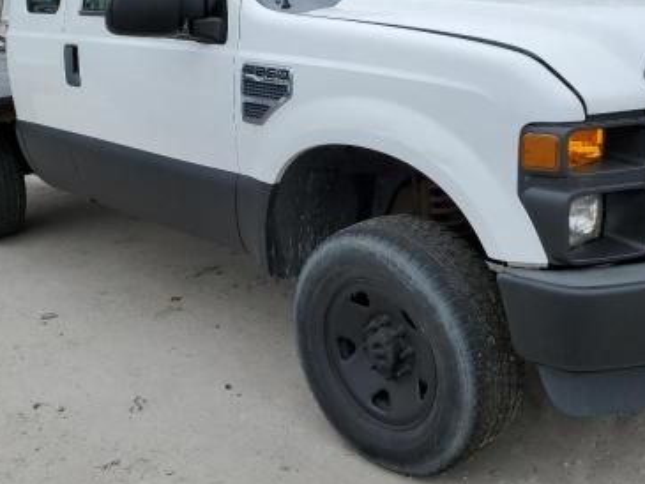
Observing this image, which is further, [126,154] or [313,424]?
[126,154]

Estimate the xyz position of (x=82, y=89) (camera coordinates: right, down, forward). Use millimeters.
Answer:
(-1139, -726, 4367)

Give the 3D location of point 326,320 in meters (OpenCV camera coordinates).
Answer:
(0.01, 0.28, 3.24)

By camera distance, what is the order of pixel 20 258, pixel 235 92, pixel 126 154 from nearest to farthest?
pixel 235 92, pixel 126 154, pixel 20 258

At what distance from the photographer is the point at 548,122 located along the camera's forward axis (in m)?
2.39

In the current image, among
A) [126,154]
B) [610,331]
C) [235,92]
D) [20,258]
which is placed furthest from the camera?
[20,258]

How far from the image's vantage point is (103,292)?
5040 millimetres

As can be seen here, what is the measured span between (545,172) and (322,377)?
1264mm

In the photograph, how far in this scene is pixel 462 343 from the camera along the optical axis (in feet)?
9.04

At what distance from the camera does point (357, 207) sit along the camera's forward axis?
11.9 feet

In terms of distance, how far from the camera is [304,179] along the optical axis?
3467 millimetres

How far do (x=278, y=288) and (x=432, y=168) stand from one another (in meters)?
2.35

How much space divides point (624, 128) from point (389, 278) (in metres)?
0.86

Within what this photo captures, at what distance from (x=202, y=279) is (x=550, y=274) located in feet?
9.62

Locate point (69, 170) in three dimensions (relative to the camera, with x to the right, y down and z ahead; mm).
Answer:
(-1291, -367, 4726)

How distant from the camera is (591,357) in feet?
8.24

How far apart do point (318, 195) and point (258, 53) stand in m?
0.60

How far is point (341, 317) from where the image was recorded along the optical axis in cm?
320

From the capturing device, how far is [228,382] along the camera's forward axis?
393 centimetres

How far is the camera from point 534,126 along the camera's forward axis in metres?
2.41

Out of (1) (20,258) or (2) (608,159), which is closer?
(2) (608,159)

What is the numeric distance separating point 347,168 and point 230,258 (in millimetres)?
2177
